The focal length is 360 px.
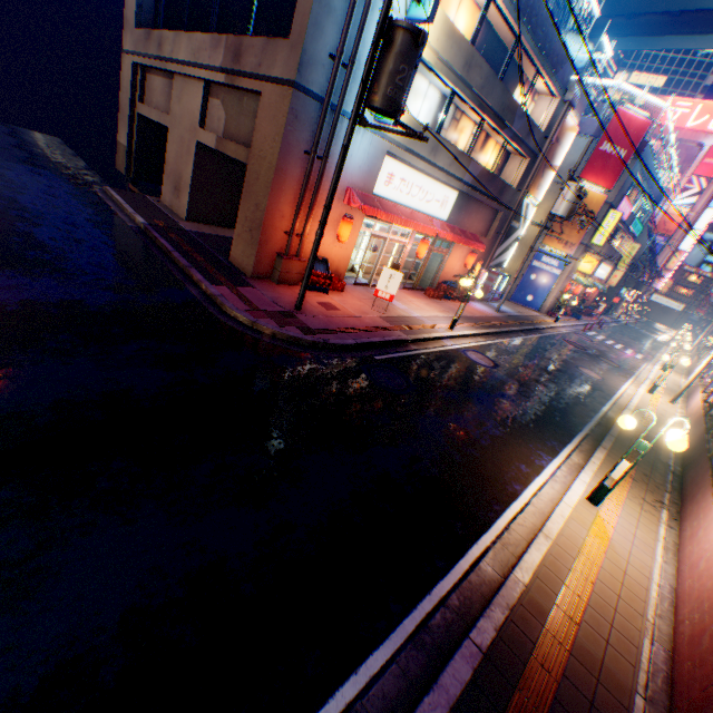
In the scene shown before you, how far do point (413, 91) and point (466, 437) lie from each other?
1342cm

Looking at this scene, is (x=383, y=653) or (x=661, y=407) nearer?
(x=383, y=653)

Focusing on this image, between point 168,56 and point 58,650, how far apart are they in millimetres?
20205

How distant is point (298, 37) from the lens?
966cm

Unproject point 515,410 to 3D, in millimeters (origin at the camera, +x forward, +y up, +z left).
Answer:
(10734, -1627, -4780)

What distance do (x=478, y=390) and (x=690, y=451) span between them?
6.75 m

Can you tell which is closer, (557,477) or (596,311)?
(557,477)

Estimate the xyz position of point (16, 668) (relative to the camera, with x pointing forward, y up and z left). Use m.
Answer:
(2.86, -2.50, 2.73)

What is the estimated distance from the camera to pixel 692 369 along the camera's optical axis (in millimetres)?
26062

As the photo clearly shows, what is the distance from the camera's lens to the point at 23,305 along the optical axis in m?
6.98

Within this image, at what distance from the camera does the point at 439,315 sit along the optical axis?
1680 centimetres

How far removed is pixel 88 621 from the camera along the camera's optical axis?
3.26 m

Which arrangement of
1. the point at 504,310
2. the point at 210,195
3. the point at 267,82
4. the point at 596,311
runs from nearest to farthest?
the point at 267,82
the point at 210,195
the point at 504,310
the point at 596,311

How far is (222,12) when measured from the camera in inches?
522

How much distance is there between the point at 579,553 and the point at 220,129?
55.9 feet

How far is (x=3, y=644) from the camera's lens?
2951 millimetres

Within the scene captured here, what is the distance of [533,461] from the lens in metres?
8.46

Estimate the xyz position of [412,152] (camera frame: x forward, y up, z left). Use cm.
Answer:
(1412, 810, -223)

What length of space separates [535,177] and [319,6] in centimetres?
1648

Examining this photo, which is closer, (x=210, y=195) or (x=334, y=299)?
(x=334, y=299)

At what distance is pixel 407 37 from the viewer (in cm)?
753

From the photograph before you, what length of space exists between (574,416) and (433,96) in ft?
44.8

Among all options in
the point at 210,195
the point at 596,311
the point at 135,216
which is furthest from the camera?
the point at 596,311
